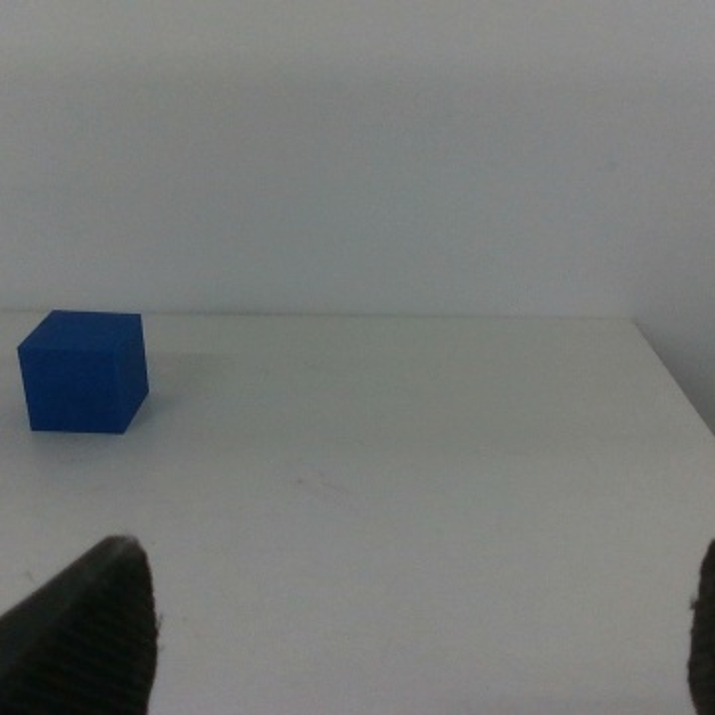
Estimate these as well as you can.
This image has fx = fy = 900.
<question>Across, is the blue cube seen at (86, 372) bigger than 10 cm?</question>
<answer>No.</answer>
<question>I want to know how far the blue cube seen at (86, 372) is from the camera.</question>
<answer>48.1 cm.</answer>
